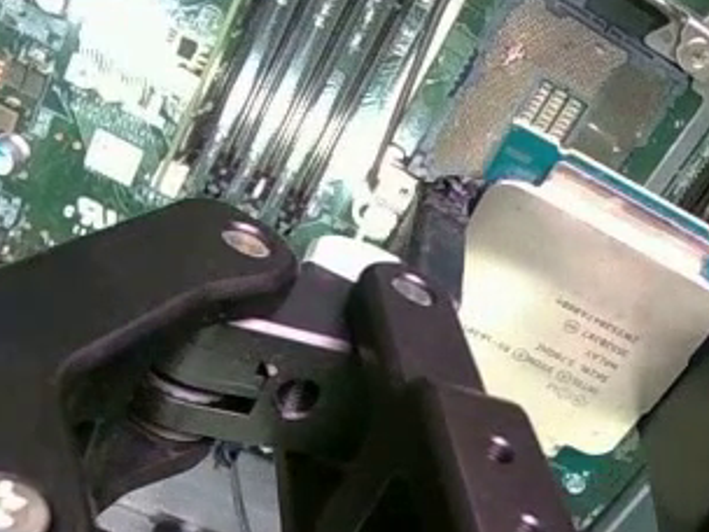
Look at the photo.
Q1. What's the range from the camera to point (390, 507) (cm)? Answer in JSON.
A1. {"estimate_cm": 8.8}

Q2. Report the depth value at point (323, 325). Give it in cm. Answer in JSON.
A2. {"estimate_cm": 11.0}

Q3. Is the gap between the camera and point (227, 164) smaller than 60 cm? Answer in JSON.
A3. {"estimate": true}

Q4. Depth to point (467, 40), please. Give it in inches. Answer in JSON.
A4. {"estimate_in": 9.3}

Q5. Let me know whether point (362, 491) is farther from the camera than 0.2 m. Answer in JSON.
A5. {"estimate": false}

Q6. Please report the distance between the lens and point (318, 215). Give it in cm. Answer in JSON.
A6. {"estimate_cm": 26.4}

